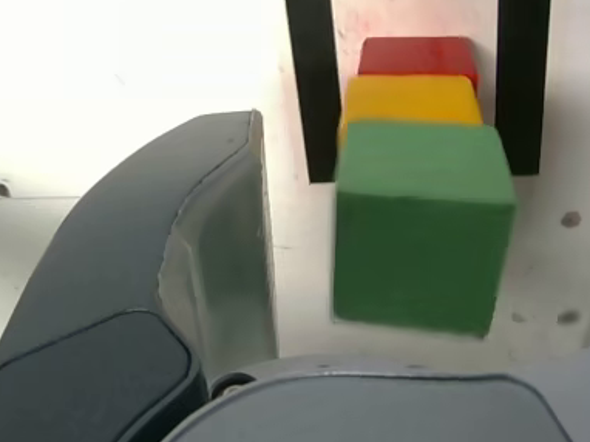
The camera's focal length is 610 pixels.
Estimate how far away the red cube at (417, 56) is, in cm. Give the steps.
Actual size ≈ 4.1 cm
Edge pixels: (362, 49), (474, 64)
Apparent size = √((474 − 362)² + (64 − 49)²) = 113 px
Depth = focal length × actual size ÷ apparent size = 610 × 4.1 ÷ 113 = 22.1 cm
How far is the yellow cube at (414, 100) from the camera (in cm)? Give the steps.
Actual size ≈ 4.1 cm
Edge pixels: (343, 112), (473, 91)
Apparent size = √((473 − 343)² + (112 − 91)²) = 132 px
Depth = focal length × actual size ÷ apparent size = 610 × 4.1 ÷ 132 = 18.9 cm
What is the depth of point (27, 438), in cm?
6.3
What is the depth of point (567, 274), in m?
0.272
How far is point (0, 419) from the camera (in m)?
0.065
